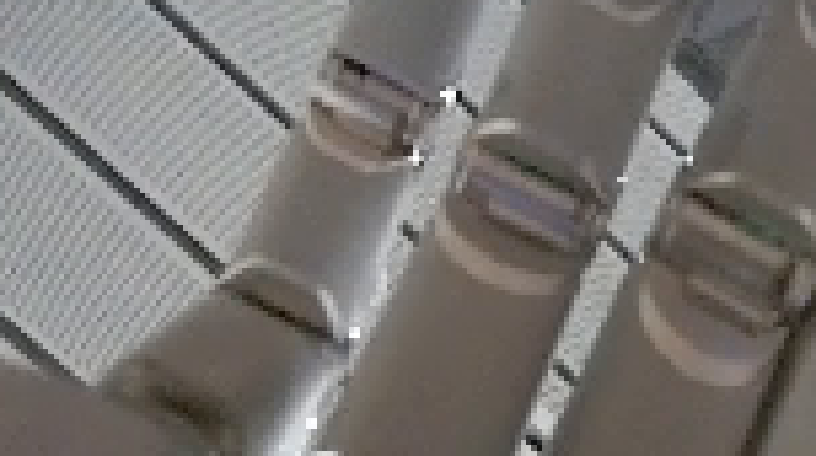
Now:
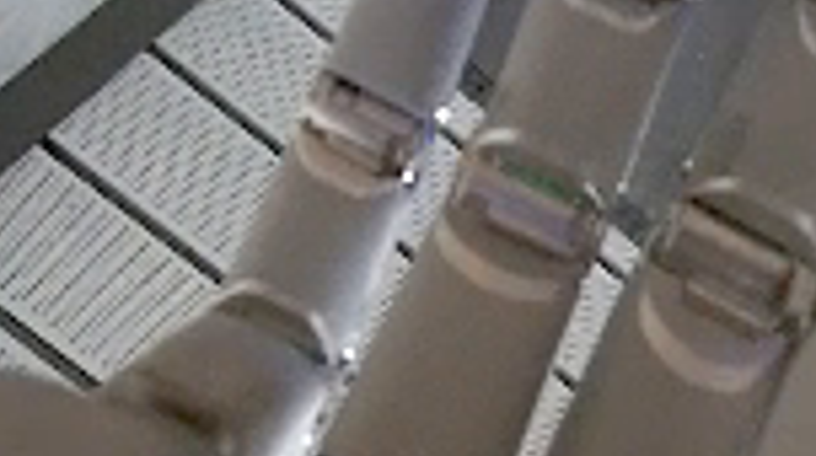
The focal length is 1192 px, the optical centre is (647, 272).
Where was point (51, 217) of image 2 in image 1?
[88, 12]
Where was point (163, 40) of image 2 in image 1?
out of view
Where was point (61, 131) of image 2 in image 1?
out of view
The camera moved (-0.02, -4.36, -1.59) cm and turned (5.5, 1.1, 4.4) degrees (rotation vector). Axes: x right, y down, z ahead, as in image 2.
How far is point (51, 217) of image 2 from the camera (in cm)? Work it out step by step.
In image 1: (88, 12)
Lens distortion: small, but non-square pixels can throw off triangulation
Depth ≈ 148.3 cm
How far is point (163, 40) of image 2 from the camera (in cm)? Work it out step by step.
In image 1: out of view, so can't triangulate
Depth ≈ 164.0 cm
